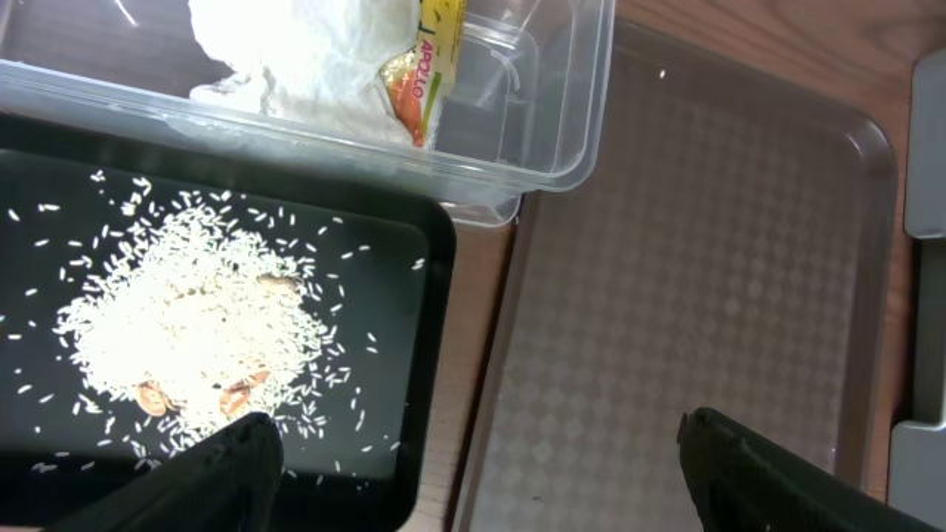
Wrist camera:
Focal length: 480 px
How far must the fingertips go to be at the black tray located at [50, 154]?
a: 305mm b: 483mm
a
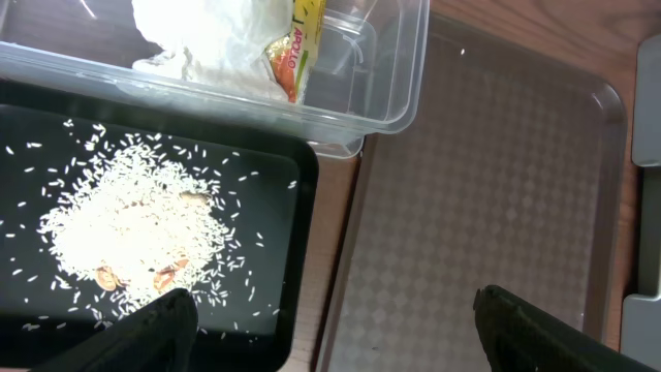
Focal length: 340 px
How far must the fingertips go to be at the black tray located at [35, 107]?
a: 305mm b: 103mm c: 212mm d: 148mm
a
